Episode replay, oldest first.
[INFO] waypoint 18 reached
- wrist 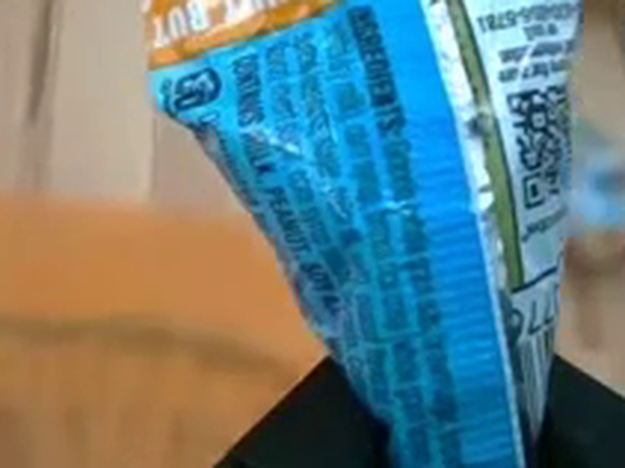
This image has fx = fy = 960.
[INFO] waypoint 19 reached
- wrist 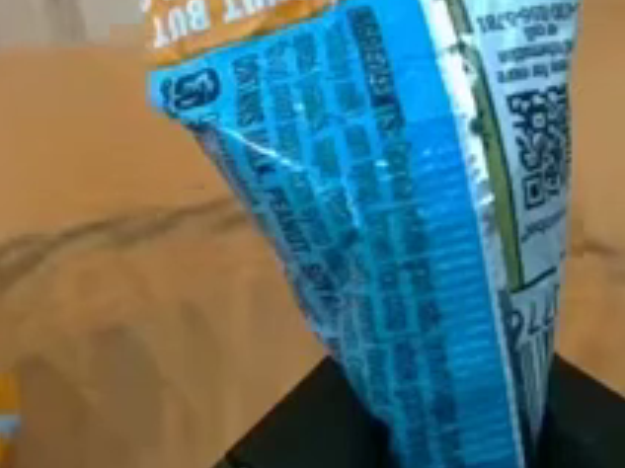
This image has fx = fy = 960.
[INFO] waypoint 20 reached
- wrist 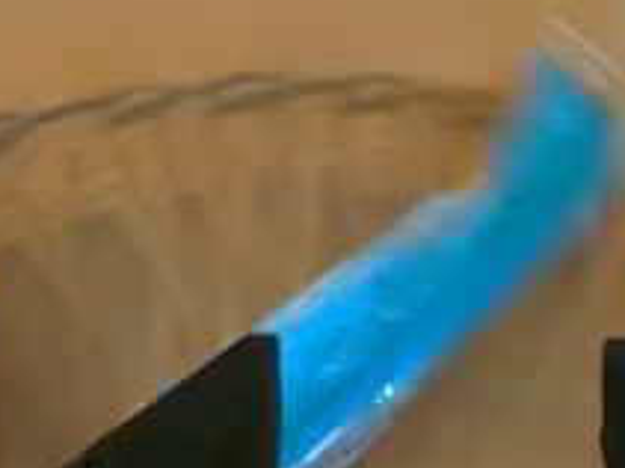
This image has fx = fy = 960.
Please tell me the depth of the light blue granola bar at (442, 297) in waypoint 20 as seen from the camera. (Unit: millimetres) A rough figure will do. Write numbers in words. one hundred seventy-seven millimetres
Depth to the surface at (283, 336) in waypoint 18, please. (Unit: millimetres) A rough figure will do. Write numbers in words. three hundred eleven millimetres
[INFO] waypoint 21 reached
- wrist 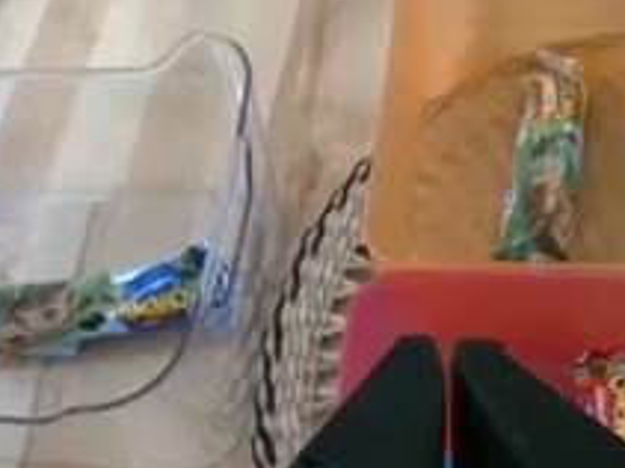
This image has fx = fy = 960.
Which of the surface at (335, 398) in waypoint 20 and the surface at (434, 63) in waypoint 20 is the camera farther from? the surface at (434, 63) in waypoint 20
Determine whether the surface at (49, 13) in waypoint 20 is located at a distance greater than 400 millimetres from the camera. no
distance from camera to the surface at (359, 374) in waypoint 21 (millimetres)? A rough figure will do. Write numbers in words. three hundred fifty-five millimetres
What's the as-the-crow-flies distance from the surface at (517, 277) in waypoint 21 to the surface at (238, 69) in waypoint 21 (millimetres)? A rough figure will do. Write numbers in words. two hundred forty-two millimetres
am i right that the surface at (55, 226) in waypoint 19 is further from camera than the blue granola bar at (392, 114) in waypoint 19 yes
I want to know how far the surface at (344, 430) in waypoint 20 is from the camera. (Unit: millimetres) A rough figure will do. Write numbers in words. one hundred seventy-two millimetres
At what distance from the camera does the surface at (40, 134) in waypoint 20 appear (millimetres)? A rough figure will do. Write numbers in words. two hundred two millimetres
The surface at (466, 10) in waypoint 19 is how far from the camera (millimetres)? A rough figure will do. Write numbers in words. seventy-seven millimetres
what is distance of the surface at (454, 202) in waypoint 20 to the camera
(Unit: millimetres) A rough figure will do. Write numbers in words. one hundred eighty-seven millimetres
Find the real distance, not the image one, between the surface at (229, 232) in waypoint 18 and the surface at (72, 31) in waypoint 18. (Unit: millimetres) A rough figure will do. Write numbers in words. ninety-two millimetres
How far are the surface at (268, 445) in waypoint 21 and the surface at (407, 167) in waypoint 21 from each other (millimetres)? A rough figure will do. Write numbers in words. one hundred forty-two millimetres
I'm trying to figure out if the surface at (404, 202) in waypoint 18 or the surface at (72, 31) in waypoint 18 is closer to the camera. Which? the surface at (404, 202) in waypoint 18
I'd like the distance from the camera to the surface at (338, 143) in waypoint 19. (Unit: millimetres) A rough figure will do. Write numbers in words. seventy-eight millimetres
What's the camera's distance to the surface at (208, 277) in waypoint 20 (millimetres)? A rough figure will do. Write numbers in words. two hundred millimetres
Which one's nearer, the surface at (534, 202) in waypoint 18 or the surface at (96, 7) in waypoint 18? the surface at (534, 202) in waypoint 18
